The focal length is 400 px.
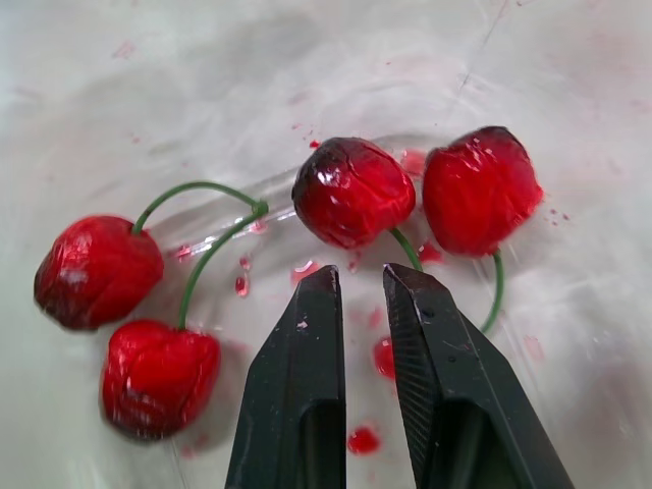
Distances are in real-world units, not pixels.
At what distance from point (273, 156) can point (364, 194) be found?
0.04m

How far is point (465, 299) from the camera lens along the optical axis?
11.3 centimetres

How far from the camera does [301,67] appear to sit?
0.435ft

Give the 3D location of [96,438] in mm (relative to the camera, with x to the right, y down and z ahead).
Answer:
(-66, 56, 114)

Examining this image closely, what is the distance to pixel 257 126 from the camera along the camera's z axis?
129 mm

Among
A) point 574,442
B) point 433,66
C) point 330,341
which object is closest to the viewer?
point 330,341

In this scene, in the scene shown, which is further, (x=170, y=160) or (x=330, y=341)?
(x=170, y=160)

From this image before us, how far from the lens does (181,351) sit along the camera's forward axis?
104 millimetres

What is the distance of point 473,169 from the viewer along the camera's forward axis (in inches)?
4.00

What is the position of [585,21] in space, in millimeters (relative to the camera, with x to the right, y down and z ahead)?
(83, -71, 126)

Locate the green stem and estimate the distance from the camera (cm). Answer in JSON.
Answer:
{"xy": [216, 248], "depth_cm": 12.1}

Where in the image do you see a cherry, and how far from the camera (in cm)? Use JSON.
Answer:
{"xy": [351, 193], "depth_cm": 10.0}

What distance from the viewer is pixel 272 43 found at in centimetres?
13.5

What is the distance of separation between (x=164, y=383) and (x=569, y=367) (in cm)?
10.6

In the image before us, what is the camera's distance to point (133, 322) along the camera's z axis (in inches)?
4.30

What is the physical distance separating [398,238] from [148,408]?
0.262ft

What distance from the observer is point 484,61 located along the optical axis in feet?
0.41

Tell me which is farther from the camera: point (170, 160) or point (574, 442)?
point (170, 160)

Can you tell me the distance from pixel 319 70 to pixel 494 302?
0.09m
